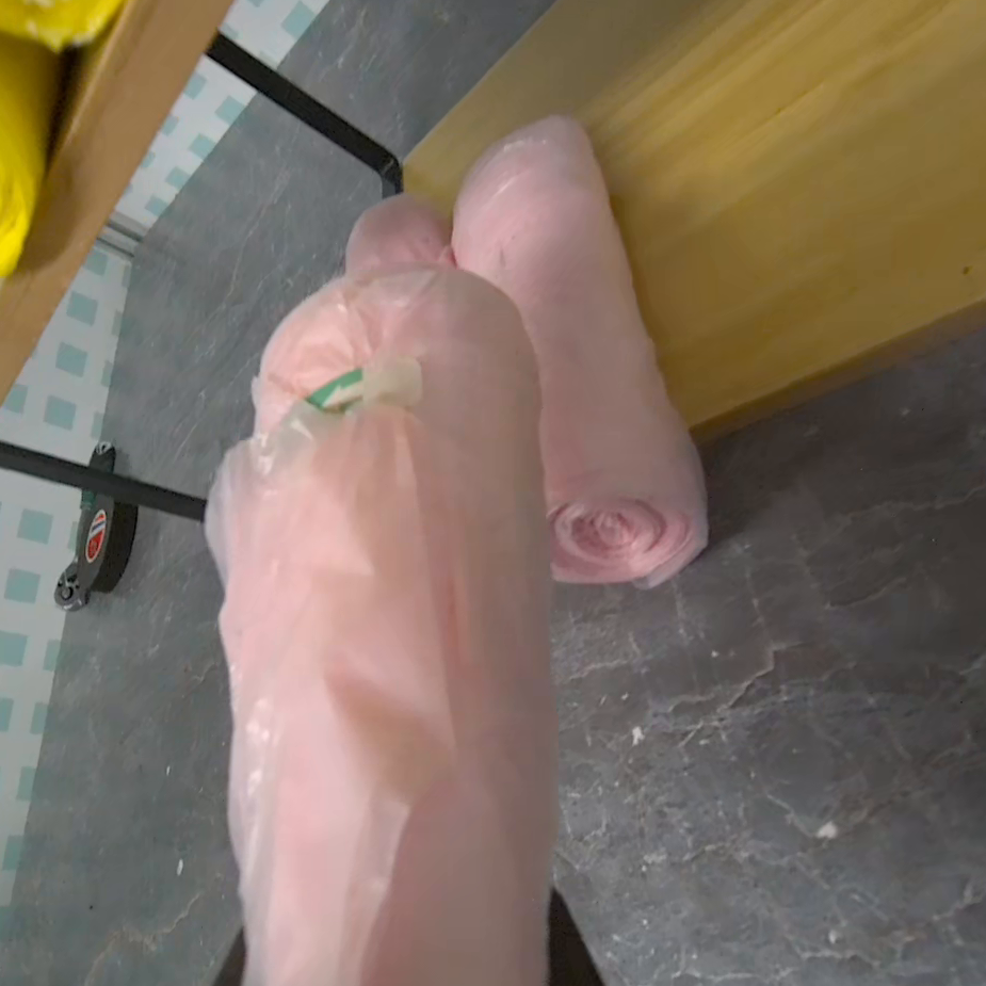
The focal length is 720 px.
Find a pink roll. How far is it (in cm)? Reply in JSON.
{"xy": [537, 232], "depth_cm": 21.7}
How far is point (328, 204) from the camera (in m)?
0.449
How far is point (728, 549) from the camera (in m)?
0.201
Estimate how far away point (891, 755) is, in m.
0.162
